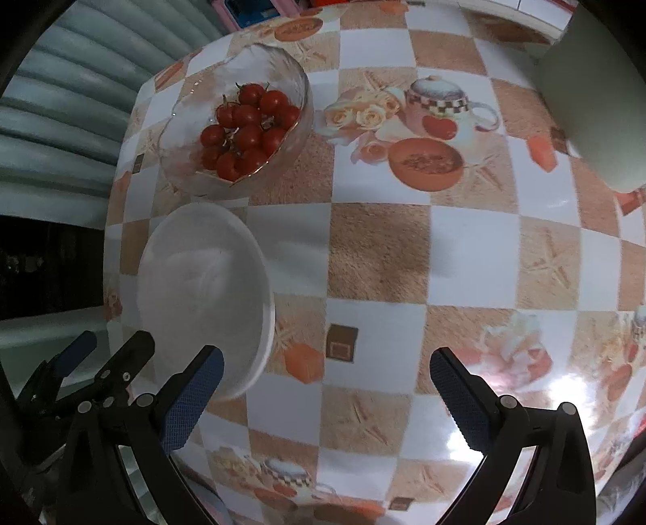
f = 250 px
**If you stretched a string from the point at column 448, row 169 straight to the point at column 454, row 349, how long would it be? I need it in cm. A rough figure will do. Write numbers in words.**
thirteen centimetres

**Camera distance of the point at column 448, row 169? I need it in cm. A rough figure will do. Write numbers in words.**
fifteen centimetres

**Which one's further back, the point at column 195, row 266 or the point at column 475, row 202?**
the point at column 195, row 266

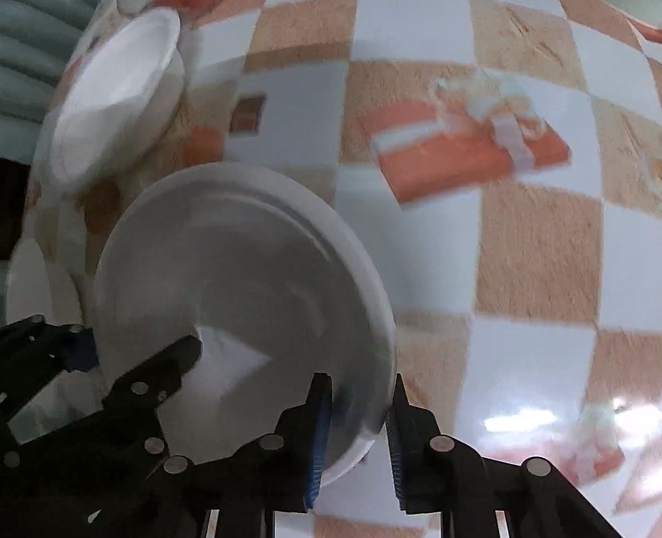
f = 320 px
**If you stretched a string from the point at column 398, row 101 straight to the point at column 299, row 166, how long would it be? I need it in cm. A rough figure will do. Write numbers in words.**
five centimetres

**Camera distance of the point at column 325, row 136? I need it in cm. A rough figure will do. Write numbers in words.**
thirteen centimetres

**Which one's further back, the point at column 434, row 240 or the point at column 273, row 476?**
the point at column 434, row 240

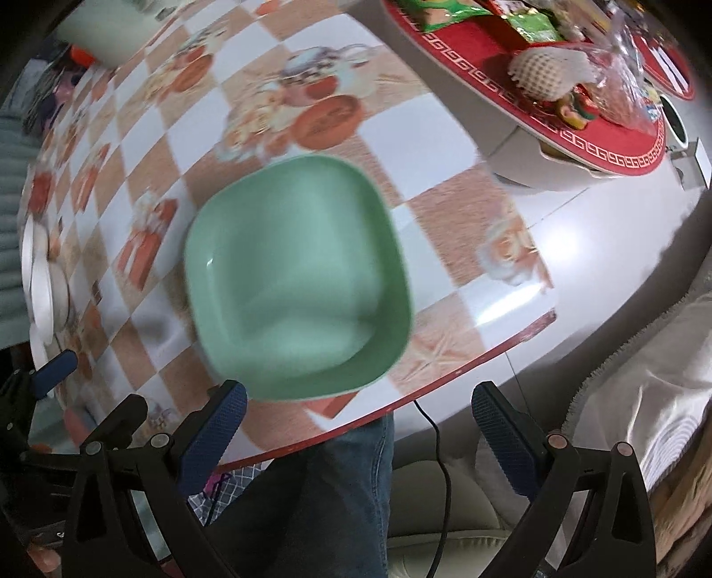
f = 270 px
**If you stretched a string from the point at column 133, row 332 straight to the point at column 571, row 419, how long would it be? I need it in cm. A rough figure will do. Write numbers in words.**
ninety-three centimetres

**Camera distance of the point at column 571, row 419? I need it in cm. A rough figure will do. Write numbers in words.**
fifty-four centimetres

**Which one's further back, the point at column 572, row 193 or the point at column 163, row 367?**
the point at column 572, row 193

